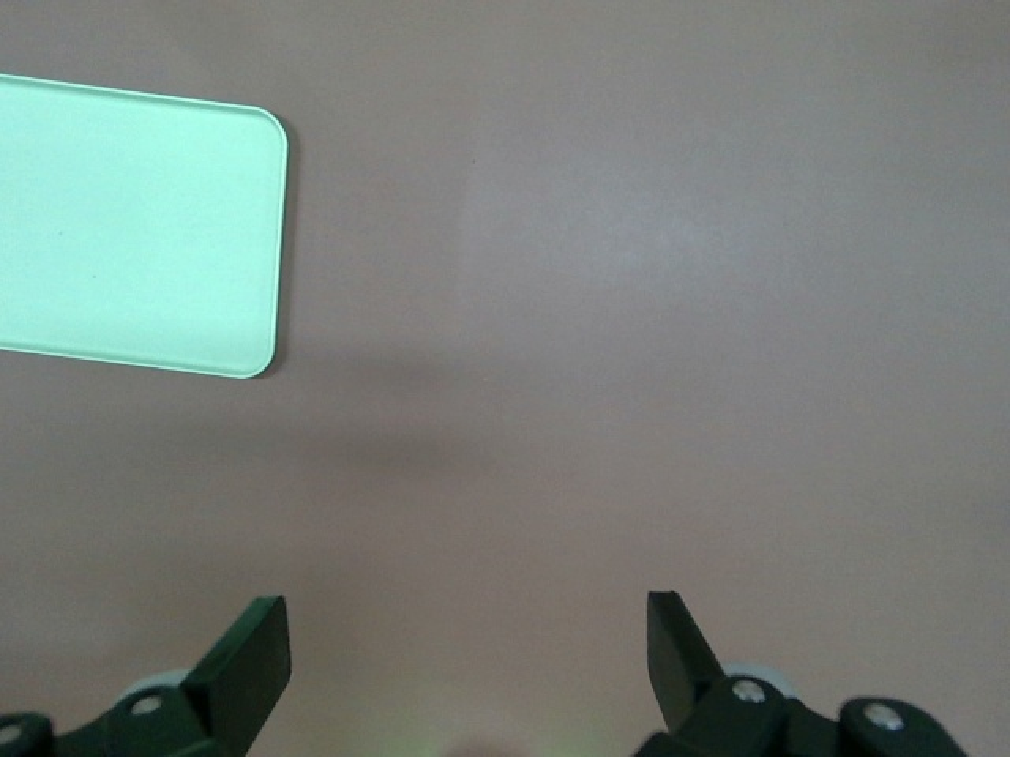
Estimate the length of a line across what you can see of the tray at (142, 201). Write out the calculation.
Actual size ≈ 26.5 cm
Opposite edges: (118, 361), (151, 95)
Apparent size = sqrt((151 - 118)^2 + (361 - 95)^2) = 268 px
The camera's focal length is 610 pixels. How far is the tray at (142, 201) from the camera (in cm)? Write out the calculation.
Depth = focal length * actual size / apparent size = 610 * 26.5 / 268 = 60.3 cm
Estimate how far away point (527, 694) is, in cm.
68.0
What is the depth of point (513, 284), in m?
0.611
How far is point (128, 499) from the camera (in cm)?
65.1
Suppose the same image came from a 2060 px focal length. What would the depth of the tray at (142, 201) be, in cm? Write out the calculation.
Depth = focal length * actual size / apparent size = 2060 * 26.5 / 268 = 203.7 cm
